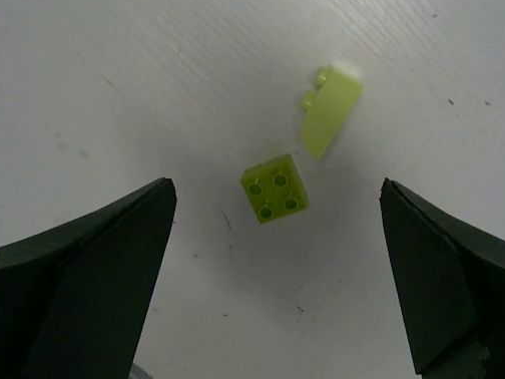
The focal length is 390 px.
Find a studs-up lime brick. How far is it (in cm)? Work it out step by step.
Position in the image: (275, 188)
Opposite edges: (264, 164), (285, 216)
Apparent span = √((285 - 264)² + (216 - 164)²) = 56 px
Physical span ≈ 3.4 cm
Depth = focal length × physical span / apparent span = 390 × 3.4 / 56 = 23.7 cm
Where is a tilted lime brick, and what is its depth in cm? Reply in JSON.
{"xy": [331, 108], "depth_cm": 20.8}
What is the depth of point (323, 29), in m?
0.228
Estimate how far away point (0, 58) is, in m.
0.241
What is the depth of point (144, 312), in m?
0.120
